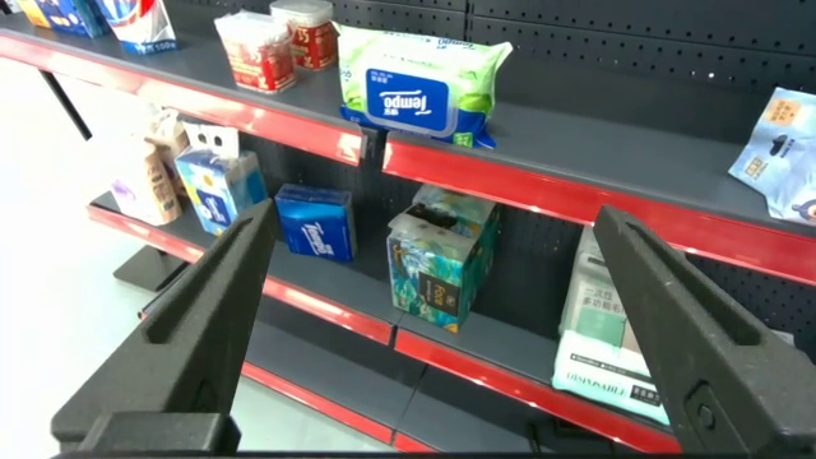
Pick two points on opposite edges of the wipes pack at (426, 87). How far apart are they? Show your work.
Physical size ≈ 17.1 cm
Endpoints: (341, 78), (493, 95)
Size in the image = √((493 - 341)² + (95 - 78)²) = 153 px
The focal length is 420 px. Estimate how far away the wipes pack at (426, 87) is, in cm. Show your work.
Depth = focal length × physical size / size in the image = 420 × 17.1 / 153 = 46.9 cm
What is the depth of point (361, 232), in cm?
96.3
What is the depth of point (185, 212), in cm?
106.7
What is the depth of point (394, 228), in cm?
67.2
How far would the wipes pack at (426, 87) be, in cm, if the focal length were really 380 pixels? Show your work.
Depth = focal length × physical size / size in the image = 380 × 17.1 / 153 = 42.5 cm
